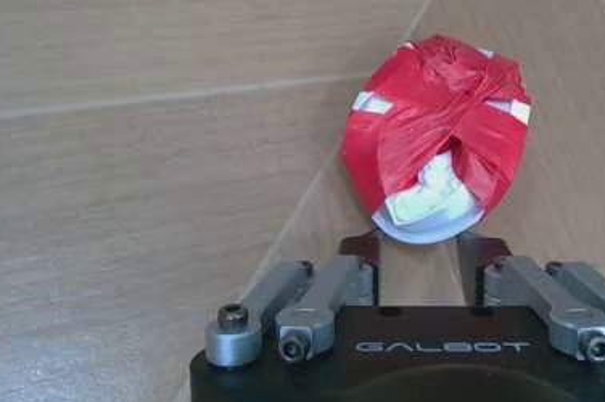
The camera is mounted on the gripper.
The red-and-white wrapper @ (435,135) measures 61 millimeters across.
